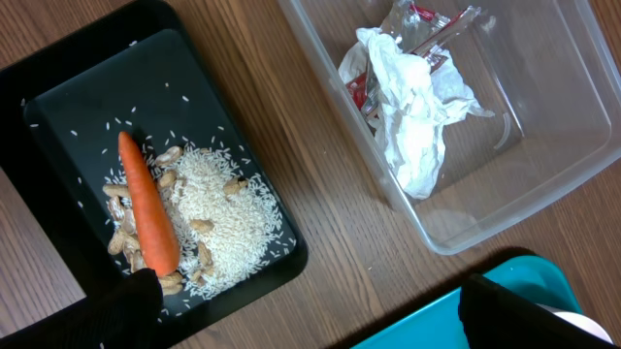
forward gap from fingertips along the gripper's axis to the black tray located at <76, 86> - 22.6 centimetres
hand lateral shift for the black tray located at <76, 86> - 22.0 centimetres left
finger-to-carrot located at <153, 226> gap - 23.4 centimetres
Own-frame vertical fingertip shift toward the black tray located at <76, 86> - up
